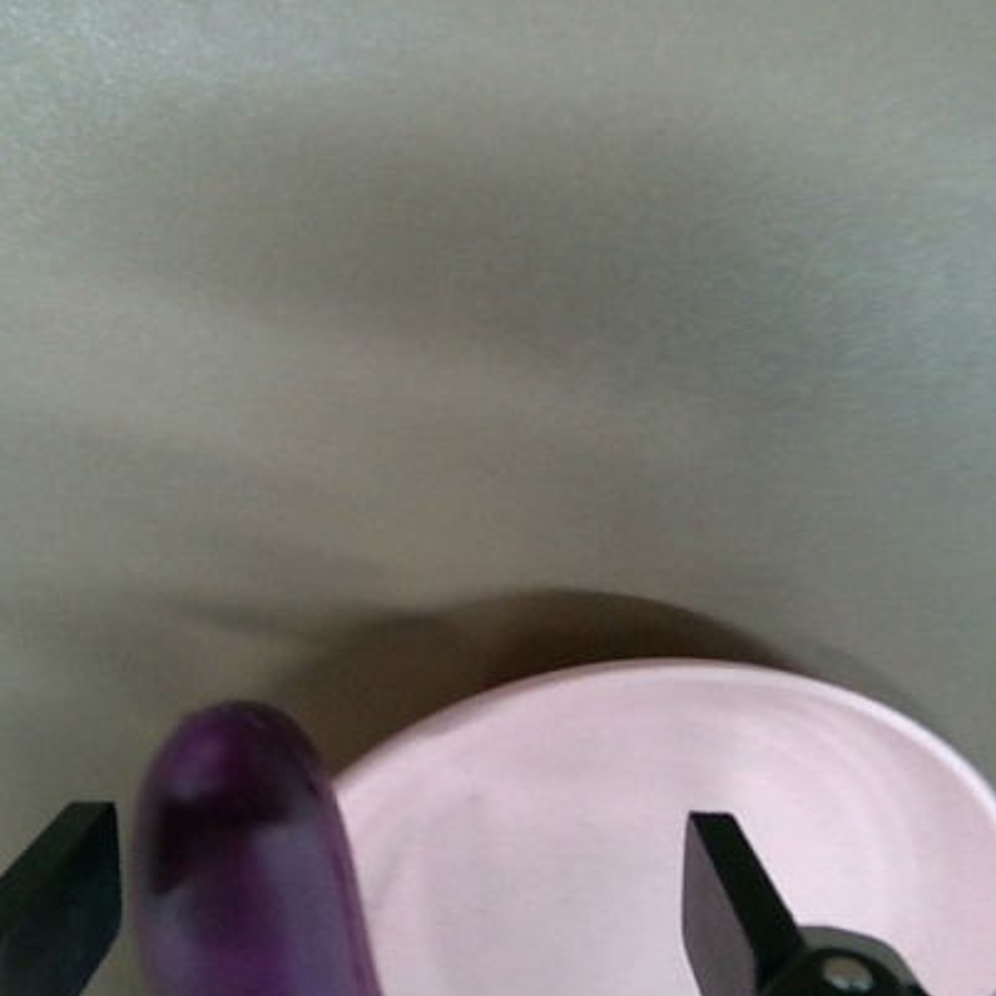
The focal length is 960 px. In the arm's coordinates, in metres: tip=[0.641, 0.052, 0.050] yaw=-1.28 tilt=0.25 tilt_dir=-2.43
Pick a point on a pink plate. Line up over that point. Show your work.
Pink plate: at (514, 826)
Going straight down, the gripper lands at: (395, 762)
Offset right in the image ≈ 0.027 m
Offset up in the image ≈ -0.032 m
Image right, in the arm's axes = (cos(yaw), sin(yaw)) = (cos(-1.28), sin(-1.28)) = (0.287, -0.958)
Image up, in the arm's axes = (-sin(yaw), cos(yaw)) = (0.958, 0.287)
Move = offset right · image right + offset up · image up = 0.027 · (0.287, -0.958) + (-0.032) · (0.958, 0.287) = (-0.023, -0.035) m
New position = tip + move = (0.641, 0.052) + (-0.023, -0.035) = (0.618, 0.017) m
Distance to move = √((-0.023)² + (-0.035)²) = 0.042 m
Lined up before the move (within 0.02 m)? 0.042 ≥ 0.02, so no
